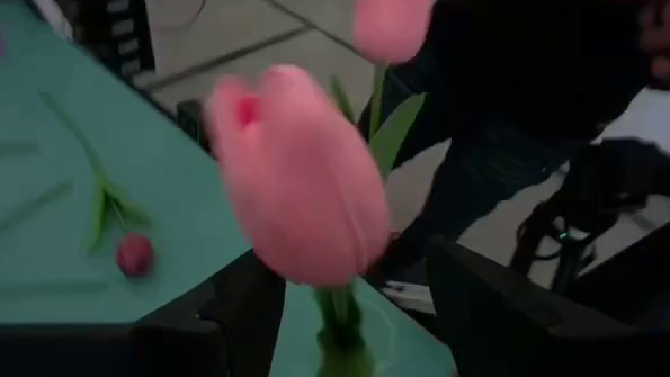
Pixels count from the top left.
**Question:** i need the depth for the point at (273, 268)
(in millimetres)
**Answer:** 75 mm

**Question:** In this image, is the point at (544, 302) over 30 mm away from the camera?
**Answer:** yes

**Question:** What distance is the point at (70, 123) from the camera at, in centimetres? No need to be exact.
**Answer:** 46 cm

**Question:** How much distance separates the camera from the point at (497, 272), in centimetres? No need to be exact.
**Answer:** 8 cm

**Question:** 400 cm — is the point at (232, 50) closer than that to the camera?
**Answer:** yes

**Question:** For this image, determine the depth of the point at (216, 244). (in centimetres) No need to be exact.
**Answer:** 41 cm

